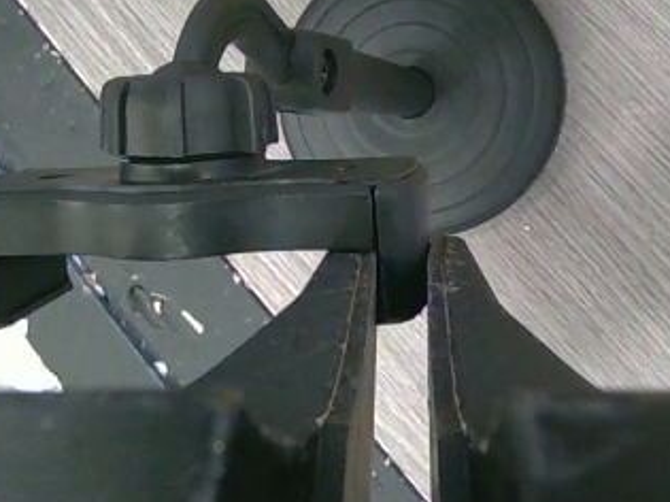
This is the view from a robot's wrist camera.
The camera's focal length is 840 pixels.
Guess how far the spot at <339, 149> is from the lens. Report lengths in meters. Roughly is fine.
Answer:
0.33 m
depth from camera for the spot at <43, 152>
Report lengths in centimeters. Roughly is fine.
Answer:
40 cm
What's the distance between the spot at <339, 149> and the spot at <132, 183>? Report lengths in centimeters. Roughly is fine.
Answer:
20 cm
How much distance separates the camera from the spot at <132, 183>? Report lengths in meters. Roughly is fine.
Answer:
0.14 m
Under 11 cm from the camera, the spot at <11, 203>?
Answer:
nope
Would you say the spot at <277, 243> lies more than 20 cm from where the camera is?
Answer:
nope
